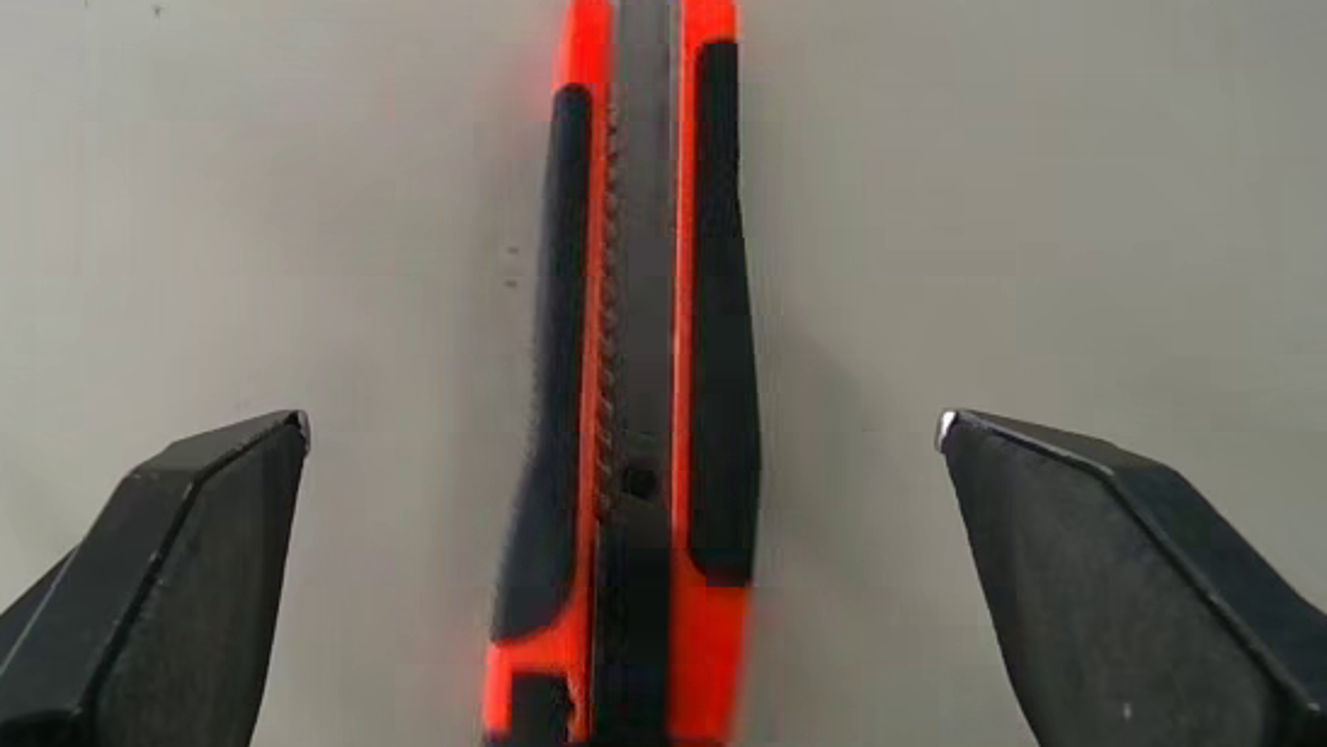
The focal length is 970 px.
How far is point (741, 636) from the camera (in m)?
0.119
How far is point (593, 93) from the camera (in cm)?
13.8
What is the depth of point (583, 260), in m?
0.133
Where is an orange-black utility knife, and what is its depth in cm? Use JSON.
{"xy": [624, 592], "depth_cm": 12.3}
